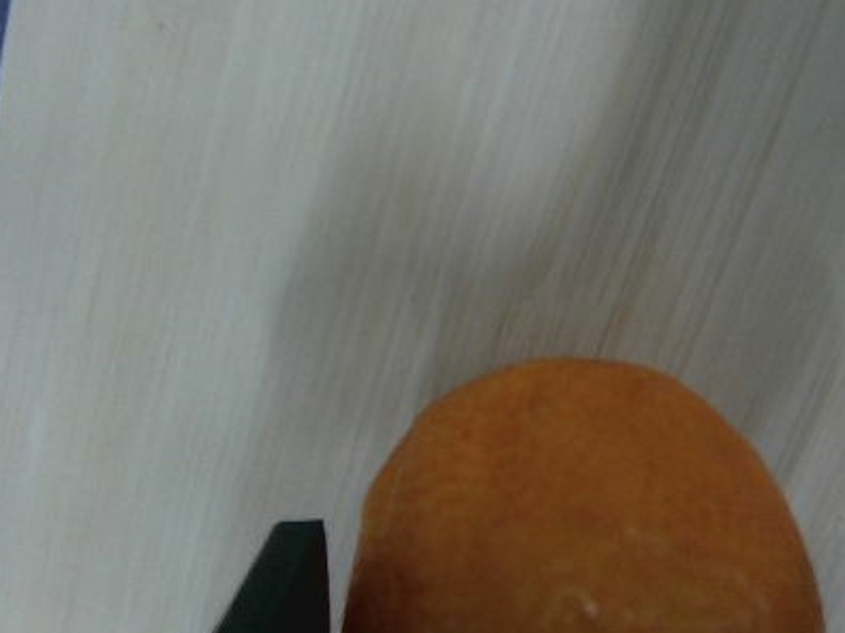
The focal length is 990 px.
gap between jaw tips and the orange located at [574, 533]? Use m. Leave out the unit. 0.038
